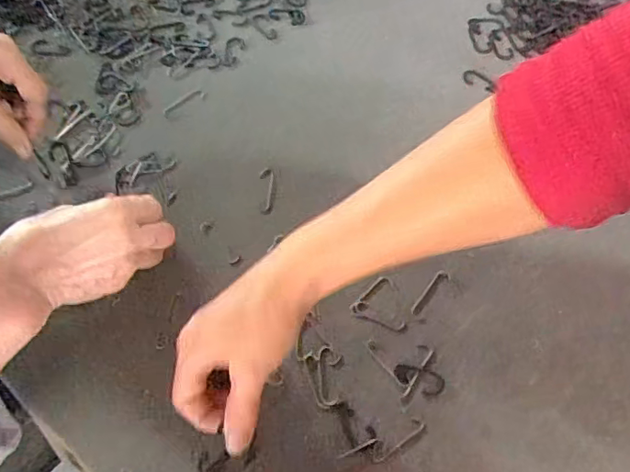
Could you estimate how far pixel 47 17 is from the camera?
52.7 cm

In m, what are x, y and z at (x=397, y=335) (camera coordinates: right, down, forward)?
(0.061, 0.074, 0.420)

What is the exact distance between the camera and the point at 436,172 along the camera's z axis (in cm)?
28.7

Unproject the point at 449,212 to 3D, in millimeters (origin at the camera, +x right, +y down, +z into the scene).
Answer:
(69, -12, 287)

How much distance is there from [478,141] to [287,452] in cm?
23.7

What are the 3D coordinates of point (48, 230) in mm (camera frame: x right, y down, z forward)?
(-161, -3, 339)

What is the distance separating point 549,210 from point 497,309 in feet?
0.550

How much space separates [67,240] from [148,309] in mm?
98

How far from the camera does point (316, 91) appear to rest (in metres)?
0.532

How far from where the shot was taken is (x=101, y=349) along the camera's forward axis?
399 mm

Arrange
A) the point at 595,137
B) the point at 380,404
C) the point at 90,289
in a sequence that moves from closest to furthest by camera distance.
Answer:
the point at 595,137, the point at 90,289, the point at 380,404

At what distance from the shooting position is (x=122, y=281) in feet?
1.202

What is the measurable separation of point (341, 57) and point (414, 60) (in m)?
0.075

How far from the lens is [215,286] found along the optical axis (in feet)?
1.430

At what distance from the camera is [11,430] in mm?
374

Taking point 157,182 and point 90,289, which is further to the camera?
point 157,182

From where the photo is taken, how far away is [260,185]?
1.556 ft

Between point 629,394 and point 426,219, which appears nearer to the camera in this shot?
point 426,219

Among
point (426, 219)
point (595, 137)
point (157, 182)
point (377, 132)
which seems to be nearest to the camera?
point (595, 137)

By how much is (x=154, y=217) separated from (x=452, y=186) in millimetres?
204

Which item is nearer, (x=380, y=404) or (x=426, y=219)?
(x=426, y=219)

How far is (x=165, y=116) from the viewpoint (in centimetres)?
50.1

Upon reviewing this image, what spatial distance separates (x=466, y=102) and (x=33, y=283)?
1.326 ft
